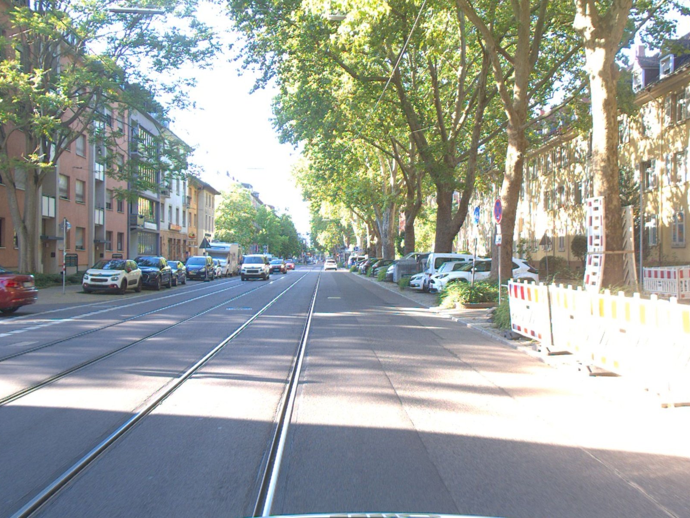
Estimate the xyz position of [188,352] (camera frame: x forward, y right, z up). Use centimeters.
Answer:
(1142, -256, -147)

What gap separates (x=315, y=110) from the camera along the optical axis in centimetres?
3197

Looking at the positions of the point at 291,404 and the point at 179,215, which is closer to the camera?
the point at 291,404

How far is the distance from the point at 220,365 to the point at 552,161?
4846cm

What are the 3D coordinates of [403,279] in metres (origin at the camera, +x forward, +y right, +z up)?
(36.60, 3.04, -1.03)

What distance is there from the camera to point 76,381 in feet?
28.7

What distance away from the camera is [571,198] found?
49.8 m

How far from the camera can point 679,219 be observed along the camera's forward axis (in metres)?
34.8

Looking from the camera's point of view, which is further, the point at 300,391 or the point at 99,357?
the point at 99,357

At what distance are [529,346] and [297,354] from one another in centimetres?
435

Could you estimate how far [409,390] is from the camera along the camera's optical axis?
8.22 metres

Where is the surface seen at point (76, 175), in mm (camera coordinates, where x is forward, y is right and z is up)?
(43742, -16825, 5007)

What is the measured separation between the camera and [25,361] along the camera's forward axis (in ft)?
34.5

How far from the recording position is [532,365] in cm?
1060

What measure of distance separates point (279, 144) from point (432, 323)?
31.6 meters

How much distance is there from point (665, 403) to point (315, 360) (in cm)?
497

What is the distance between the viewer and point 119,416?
683cm

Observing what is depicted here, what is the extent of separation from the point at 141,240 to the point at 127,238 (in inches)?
184

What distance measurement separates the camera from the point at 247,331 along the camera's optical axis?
586 inches

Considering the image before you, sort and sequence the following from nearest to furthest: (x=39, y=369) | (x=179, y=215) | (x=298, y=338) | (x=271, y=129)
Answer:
(x=39, y=369), (x=298, y=338), (x=271, y=129), (x=179, y=215)

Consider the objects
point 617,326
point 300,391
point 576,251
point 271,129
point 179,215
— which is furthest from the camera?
point 179,215

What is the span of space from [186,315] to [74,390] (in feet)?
35.0

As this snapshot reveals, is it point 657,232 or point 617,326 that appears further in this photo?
point 657,232
